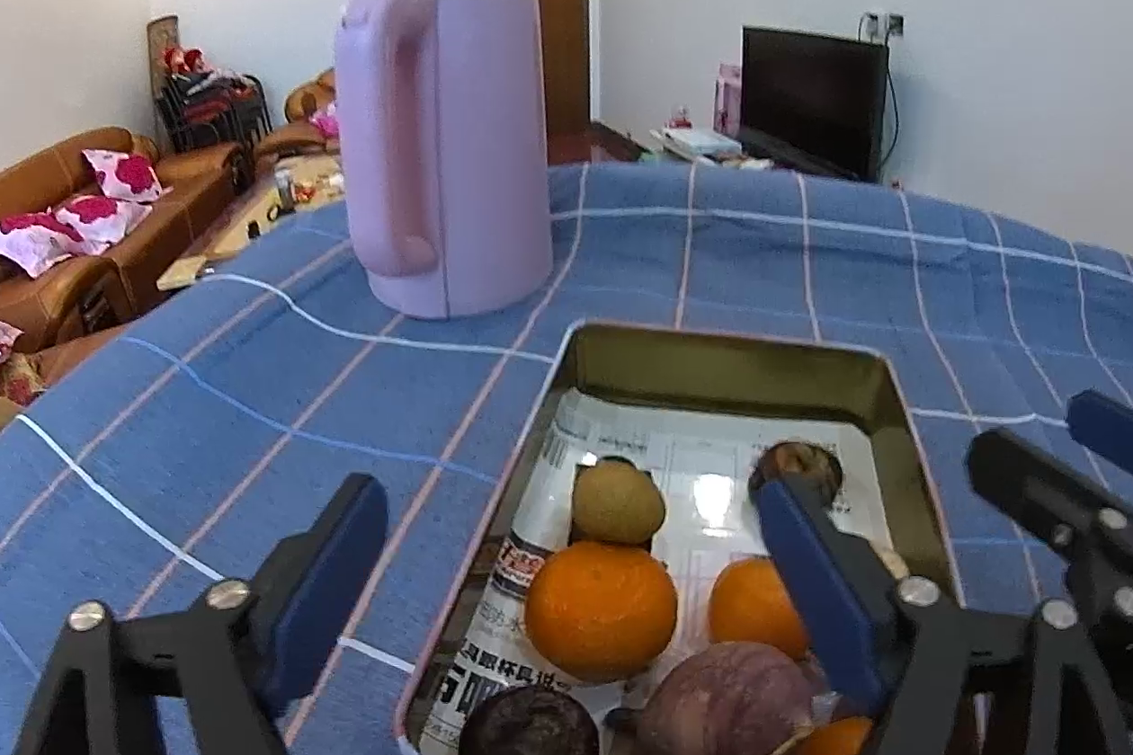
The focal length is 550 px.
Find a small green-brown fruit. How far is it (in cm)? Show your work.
Pixel: (616, 503)
Edges: (615, 544), (622, 458)
Span in the image = sqrt((622 - 615)**2 + (544 - 458)**2) = 86 px
Physical span ~ 2.7 cm
Distance = focal length * physical span / span in the image = 550 * 2.7 / 86 = 17.3 cm
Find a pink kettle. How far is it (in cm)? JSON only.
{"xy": [448, 142], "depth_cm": 29.4}
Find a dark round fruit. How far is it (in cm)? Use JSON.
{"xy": [529, 741], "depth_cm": 11.3}
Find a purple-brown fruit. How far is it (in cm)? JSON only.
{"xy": [727, 715], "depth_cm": 9.9}
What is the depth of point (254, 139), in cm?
320.2
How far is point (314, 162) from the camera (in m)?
2.299
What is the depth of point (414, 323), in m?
0.345
